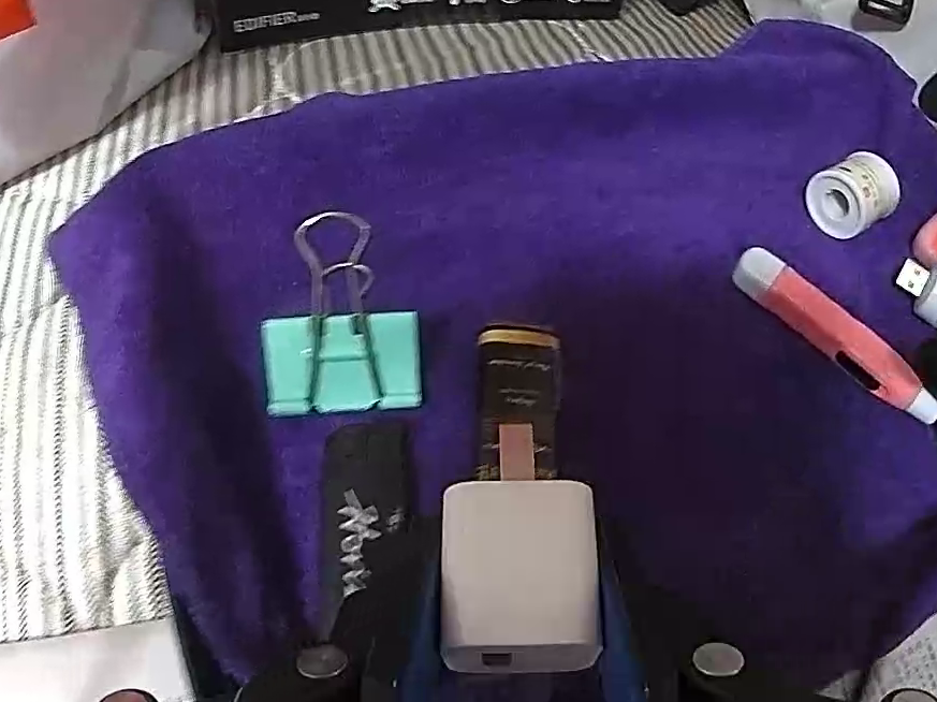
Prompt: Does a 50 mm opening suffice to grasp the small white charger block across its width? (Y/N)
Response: Y.

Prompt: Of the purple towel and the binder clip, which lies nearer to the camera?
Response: binder clip

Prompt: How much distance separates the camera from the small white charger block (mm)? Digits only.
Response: 104

